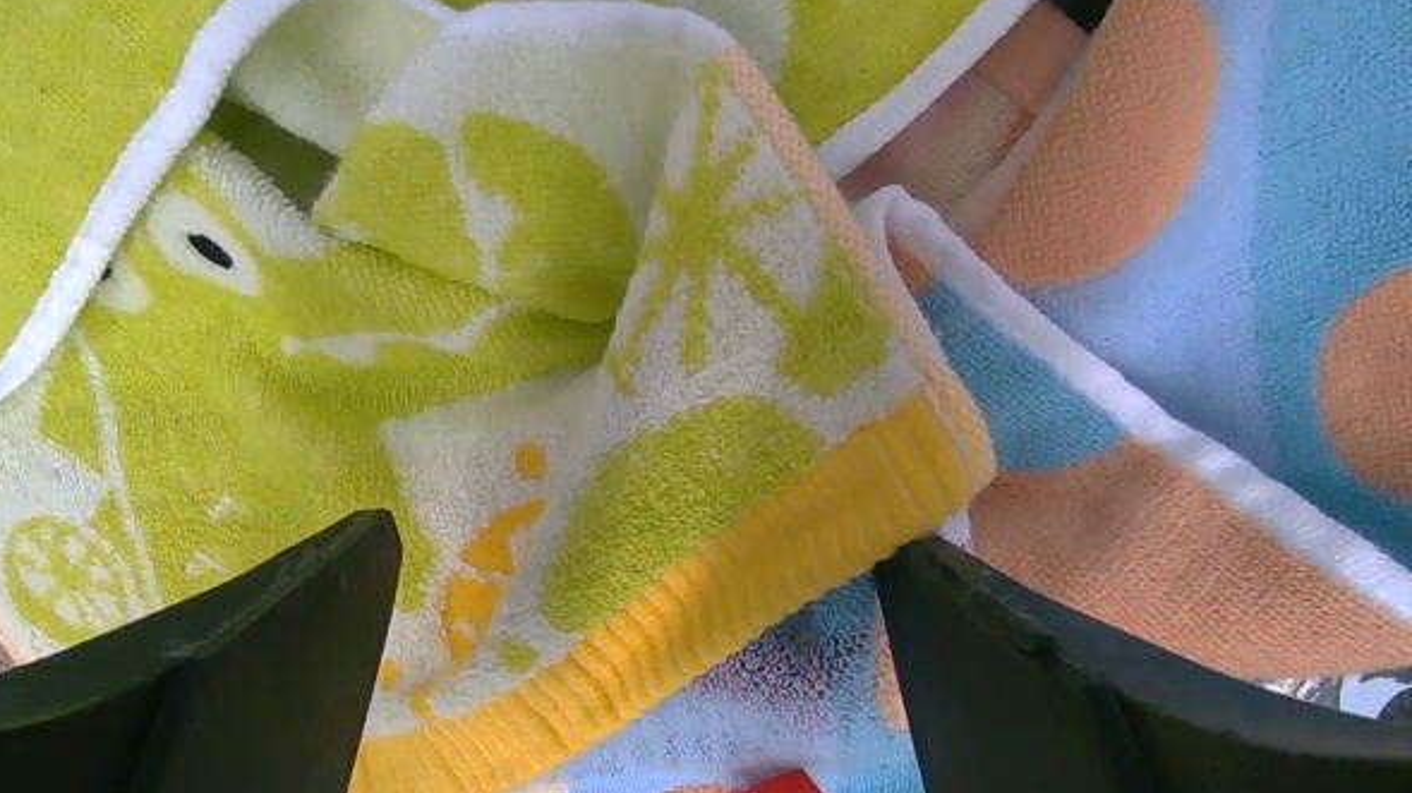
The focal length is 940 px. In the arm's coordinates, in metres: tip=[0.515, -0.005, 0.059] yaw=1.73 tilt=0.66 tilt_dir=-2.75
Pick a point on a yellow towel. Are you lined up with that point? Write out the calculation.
Yellow towel: pixel (188, 389)
Where the gripper would land if lowered vertically: (642, 531)
Offset right in the picture ≈ -0.114 m
Offset up in the picture ≈ 0.010 m
Picture right, in the arm's axes = (cos(yaw), sin(yaw)) = (cos(1.73), sin(1.73)) = (-0.159, 0.987)
Picture up, in the arm's axes = (-sin(yaw), cos(yaw)) = (-0.987, -0.159)
Move = offset right × picture right + offset up × picture up = -0.114 × (-0.159, 0.987) + 0.010 × (-0.987, -0.159) = (0.008, -0.114) m
New position = tip + move = (0.515, -0.005) + (0.008, -0.114) = (0.523, -0.119) m
Distance to move = √(0.008² + (-0.114)²) = 0.114 m
Lined up (within 0.02 m)? 0.114 ≥ 0.02, so no
